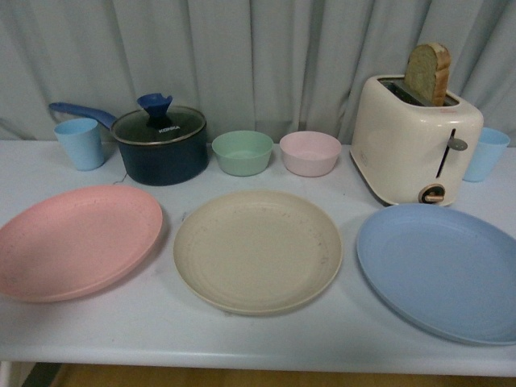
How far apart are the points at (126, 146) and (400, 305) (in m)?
0.486
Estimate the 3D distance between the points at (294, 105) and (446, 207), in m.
0.326
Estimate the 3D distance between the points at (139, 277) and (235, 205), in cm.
17.8
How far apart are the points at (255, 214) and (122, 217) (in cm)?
20.9
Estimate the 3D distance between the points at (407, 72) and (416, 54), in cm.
3.4
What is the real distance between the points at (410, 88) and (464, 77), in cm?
13.8
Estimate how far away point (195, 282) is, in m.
0.383
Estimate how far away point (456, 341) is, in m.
0.319
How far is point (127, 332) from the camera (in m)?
0.347
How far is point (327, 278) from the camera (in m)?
0.380
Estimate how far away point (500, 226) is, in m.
0.467
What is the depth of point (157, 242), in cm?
44.6
